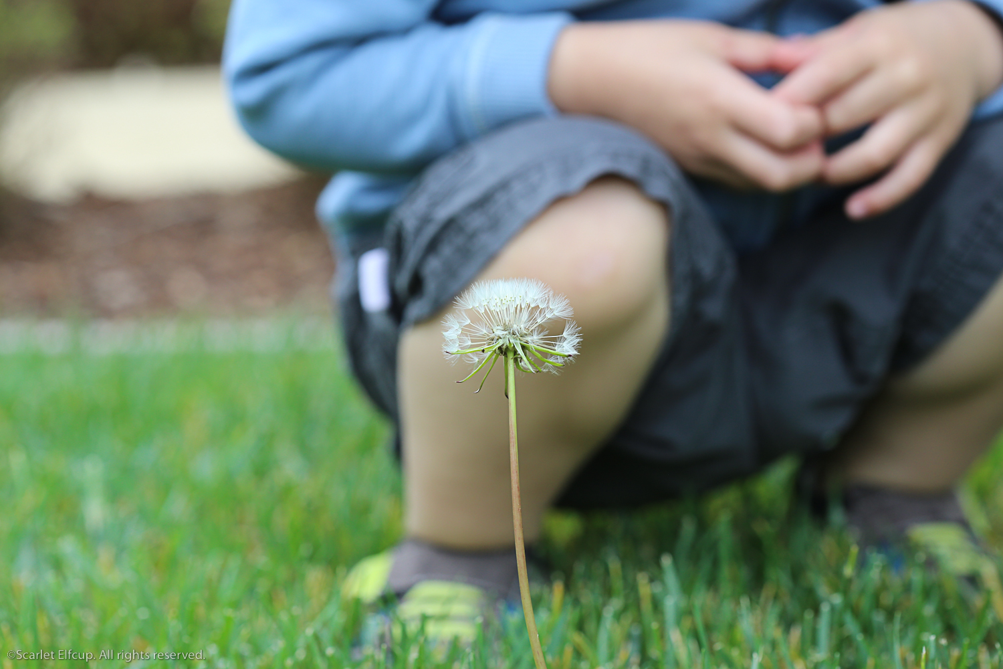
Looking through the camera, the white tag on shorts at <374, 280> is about 65.9 centimeters away.
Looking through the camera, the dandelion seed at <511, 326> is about 44.8 centimeters away.
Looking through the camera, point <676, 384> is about 66.3 centimeters away.
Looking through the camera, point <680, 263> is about 62.6 centimeters away.
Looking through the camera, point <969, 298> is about 67.3 centimeters away.
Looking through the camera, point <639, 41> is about 64.5 centimeters away.
